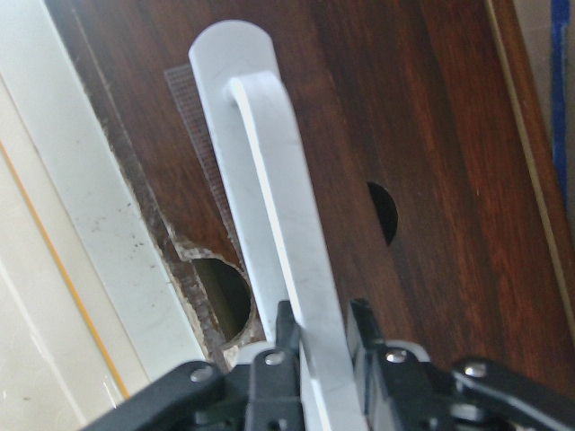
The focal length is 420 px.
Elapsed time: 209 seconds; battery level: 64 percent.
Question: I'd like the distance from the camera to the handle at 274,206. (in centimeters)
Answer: The depth is 12 centimetres.

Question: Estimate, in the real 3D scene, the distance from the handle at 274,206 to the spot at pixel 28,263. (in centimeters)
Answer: It's about 12 centimetres.

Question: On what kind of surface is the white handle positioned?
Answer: The white handle is on a dark brown, wood-grained surface.

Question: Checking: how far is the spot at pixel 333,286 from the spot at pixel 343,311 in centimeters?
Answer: Approximately 5 centimetres.

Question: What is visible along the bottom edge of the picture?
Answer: The black fingers of a gripper are visible there.

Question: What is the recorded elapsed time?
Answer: 209 seconds

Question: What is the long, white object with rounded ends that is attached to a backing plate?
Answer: It is a door handle.

